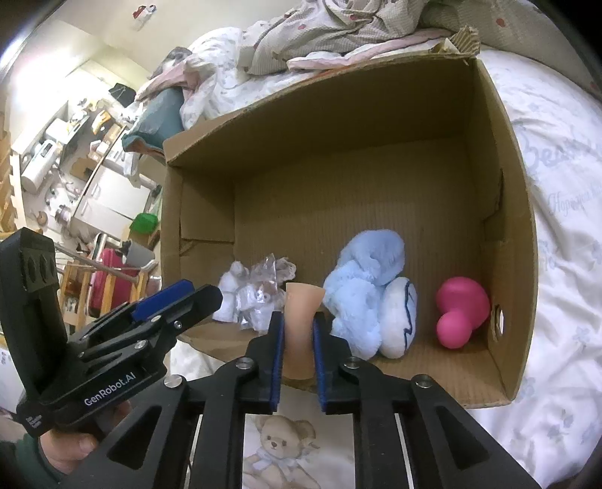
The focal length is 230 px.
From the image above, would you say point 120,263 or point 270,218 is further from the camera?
point 120,263

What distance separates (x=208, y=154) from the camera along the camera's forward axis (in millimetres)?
194

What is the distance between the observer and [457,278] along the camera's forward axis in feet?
0.443

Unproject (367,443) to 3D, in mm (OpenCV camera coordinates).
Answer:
(17, 46, 43)

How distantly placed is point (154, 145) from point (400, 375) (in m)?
0.635

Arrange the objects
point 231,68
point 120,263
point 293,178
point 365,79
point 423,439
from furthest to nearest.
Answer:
point 120,263 → point 231,68 → point 293,178 → point 365,79 → point 423,439

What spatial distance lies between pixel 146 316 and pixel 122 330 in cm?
2.6

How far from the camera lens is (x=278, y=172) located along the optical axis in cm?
24.7

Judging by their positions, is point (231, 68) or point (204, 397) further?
point (231, 68)

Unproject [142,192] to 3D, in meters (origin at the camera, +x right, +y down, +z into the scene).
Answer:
(-1.883, -0.830, 2.234)

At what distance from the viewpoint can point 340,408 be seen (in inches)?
2.50

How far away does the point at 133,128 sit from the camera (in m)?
0.387

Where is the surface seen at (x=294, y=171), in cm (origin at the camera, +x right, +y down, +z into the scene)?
(-0.5, -9.7, 23.7)

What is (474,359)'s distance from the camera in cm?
11.2

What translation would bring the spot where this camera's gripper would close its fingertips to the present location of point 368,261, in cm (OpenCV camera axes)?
(4.5, -3.6, 2.2)

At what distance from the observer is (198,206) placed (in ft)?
0.784

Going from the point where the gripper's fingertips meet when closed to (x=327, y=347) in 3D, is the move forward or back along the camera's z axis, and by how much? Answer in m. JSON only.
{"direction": "back", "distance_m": 0.040}

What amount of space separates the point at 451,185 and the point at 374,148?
0.079m

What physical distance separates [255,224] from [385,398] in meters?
0.238

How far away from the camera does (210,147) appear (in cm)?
18.2

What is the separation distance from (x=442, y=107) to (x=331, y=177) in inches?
4.96

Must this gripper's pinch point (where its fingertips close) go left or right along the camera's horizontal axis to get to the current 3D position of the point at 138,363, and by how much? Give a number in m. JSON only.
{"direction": "left", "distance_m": 0.075}

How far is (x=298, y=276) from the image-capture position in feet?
0.761

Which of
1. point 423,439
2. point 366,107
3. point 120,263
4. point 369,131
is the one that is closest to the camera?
point 423,439

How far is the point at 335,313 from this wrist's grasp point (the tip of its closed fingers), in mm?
26

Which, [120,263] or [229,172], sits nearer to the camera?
[229,172]
